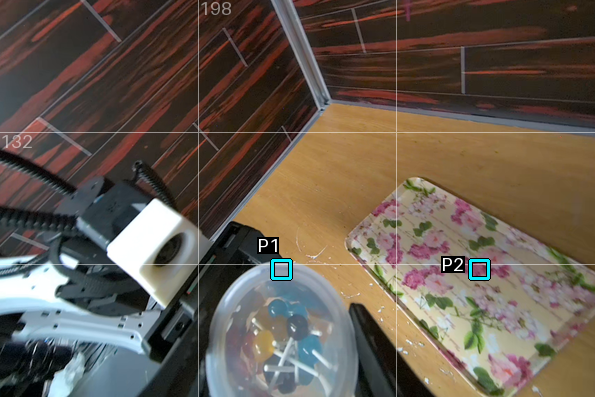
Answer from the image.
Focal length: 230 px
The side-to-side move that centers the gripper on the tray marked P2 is 0.32 m to the right.
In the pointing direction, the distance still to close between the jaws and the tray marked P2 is 0.22 m.
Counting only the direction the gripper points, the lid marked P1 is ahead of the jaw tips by 0.01 m.
